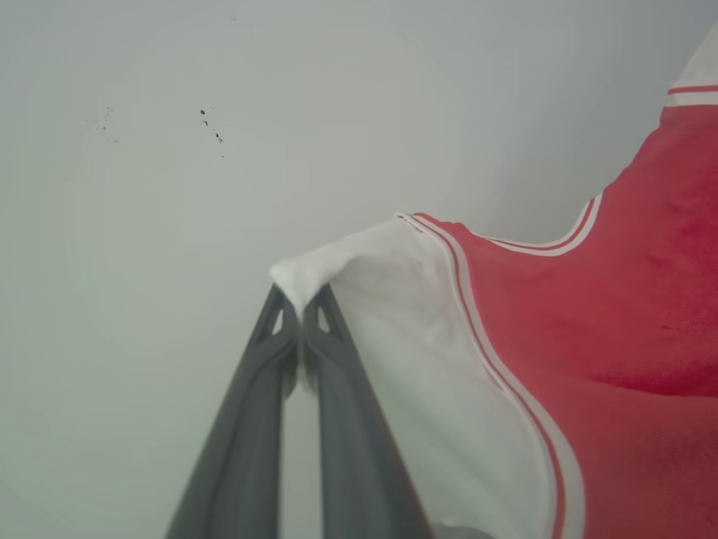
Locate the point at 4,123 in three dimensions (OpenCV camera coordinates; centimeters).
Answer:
(-31.9, -13.1, 28.3)

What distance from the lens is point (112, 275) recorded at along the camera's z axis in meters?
0.344

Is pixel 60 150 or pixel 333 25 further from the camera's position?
pixel 333 25

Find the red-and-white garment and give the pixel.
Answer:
(664,337)

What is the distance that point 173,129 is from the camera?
0.325m

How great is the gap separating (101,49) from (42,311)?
259 mm

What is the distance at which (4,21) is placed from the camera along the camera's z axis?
0.266 meters

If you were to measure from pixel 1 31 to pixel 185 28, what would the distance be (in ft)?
0.524

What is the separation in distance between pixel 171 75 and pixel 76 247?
0.189m

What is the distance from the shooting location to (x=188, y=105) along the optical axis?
12.81 inches

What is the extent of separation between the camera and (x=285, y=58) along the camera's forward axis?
34.2cm

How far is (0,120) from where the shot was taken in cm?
28.2

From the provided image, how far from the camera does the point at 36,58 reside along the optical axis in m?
0.280

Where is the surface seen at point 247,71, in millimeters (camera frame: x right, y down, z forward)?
(-107, -191, 334)

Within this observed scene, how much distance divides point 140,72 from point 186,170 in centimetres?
9.5

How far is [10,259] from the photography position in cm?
30.9
